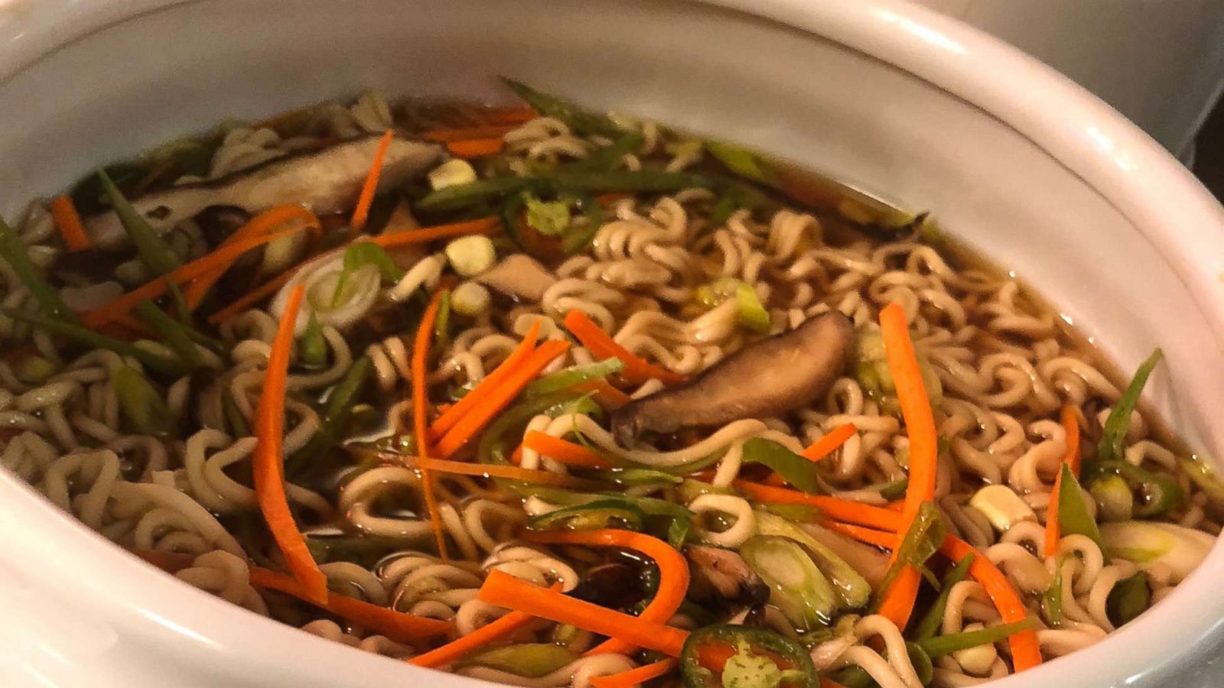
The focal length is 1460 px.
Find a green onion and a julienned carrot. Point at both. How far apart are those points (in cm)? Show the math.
Green onion: pixel (564, 110), depth: about 35.5 cm
Julienned carrot: pixel (332, 604), depth: about 24.3 cm
Difference in the image plane: about 10.6 cm
Depth difference = 35.5 - 24.3 = 11.2 cm
Distance = sqrt(difference in the image plane^2 + depth difference^2) = sqrt(10.6^2 + 11.2^2) = 15.4 cm
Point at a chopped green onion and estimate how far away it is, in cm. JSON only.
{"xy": [1124, 413], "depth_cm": 29.0}
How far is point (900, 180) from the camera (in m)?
0.34
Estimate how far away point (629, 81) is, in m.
0.35
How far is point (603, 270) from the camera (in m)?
0.32
